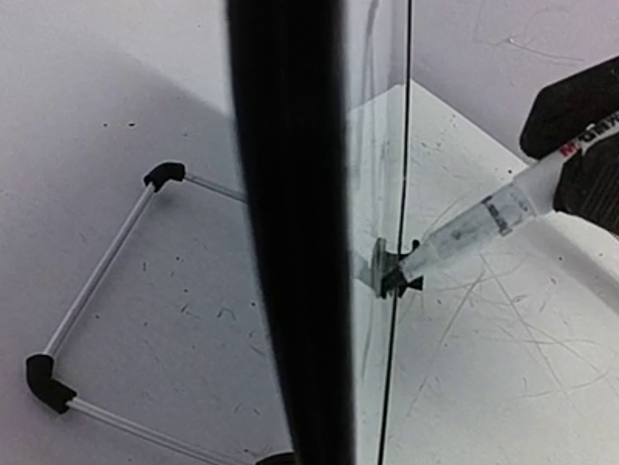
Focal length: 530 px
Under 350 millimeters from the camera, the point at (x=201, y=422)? Yep.
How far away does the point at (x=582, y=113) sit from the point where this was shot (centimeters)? Estimated at 9.1 centimeters.
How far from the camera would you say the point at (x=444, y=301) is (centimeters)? I'd estimate 34.5 centimeters.
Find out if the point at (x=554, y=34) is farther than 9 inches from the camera Yep.
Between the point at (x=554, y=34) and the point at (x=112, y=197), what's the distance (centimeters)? 55.2 centimeters or so.
